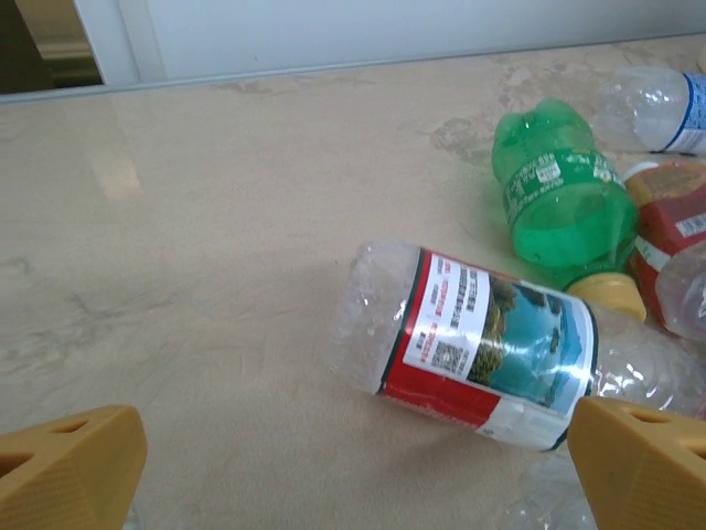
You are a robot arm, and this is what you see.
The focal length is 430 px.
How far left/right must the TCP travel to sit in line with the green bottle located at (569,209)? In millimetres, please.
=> Right by 108 millimetres
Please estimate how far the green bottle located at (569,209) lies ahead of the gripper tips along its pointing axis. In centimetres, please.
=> 13.5 centimetres
